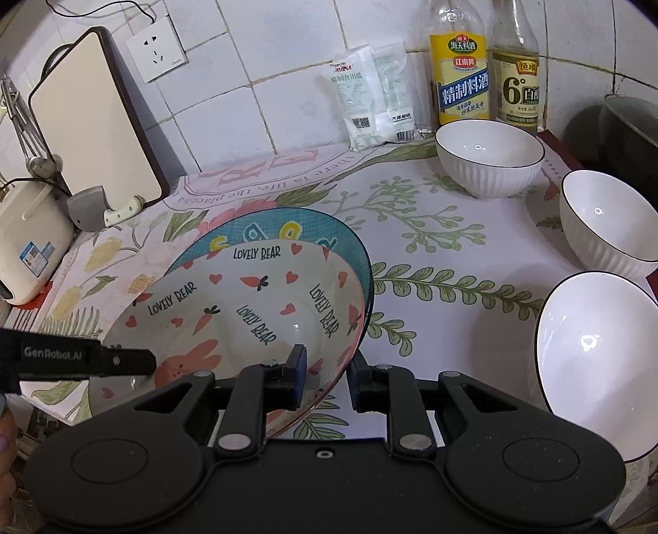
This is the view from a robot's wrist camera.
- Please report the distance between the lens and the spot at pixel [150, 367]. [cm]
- 17.4 cm.
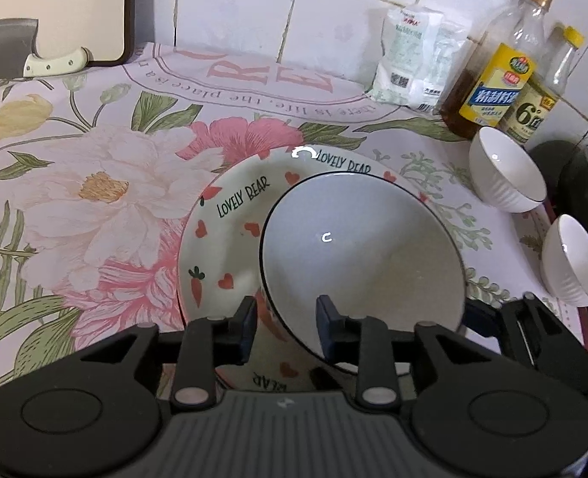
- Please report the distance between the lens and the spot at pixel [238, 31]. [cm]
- 36.4 cm.
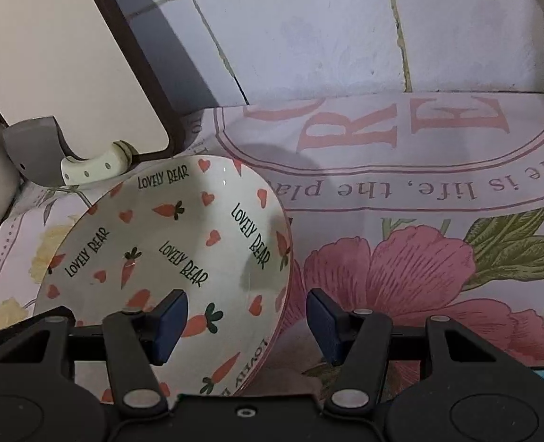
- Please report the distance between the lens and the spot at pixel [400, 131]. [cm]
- 23.9 cm.
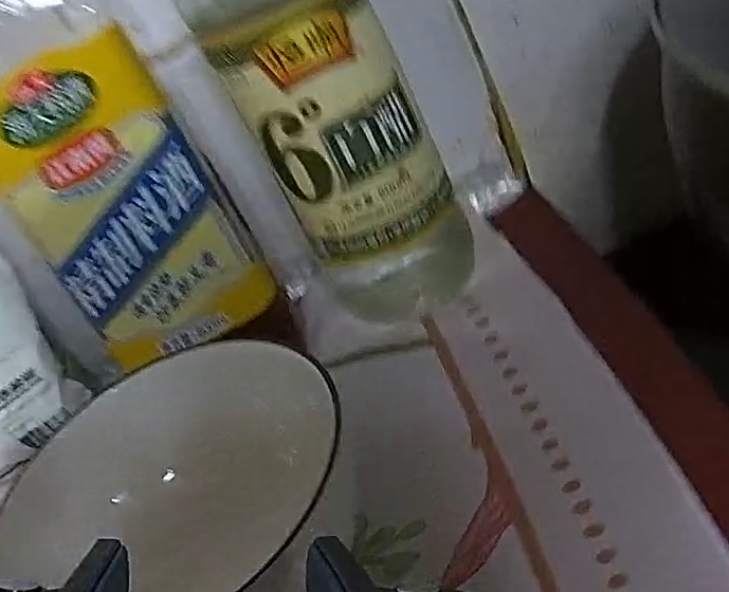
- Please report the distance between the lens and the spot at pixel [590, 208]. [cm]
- 39.5 cm.
